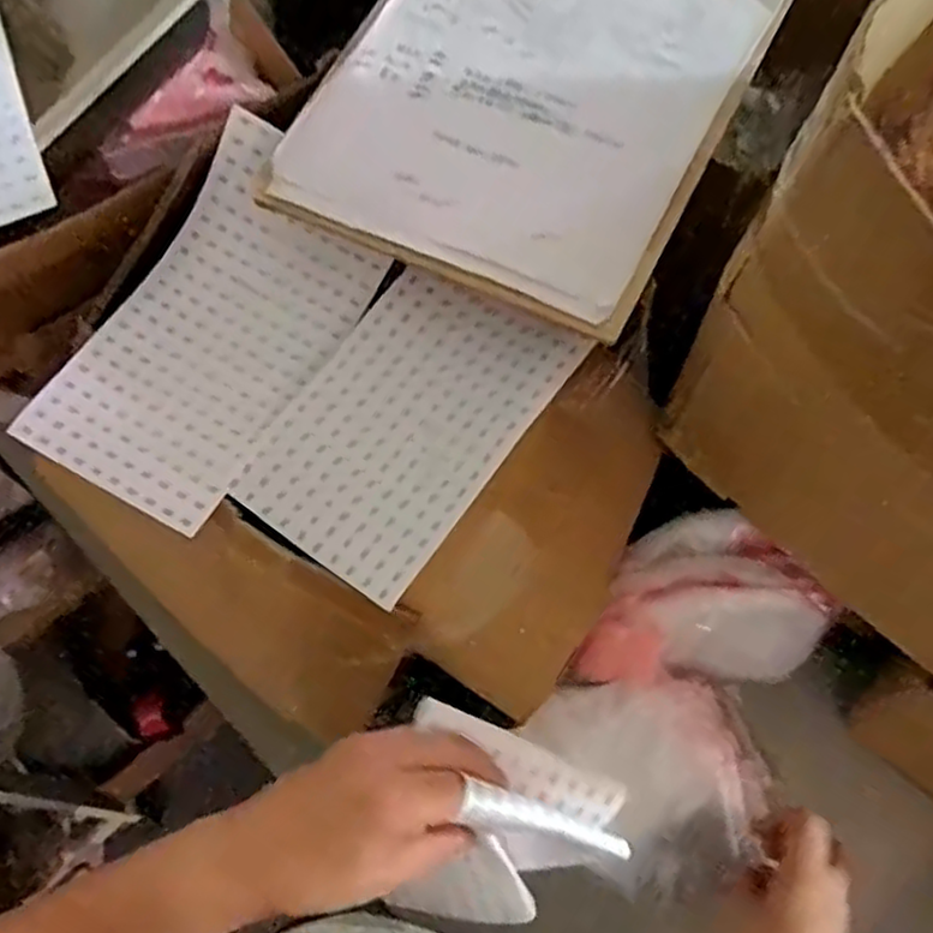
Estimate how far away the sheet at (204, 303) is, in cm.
47.8
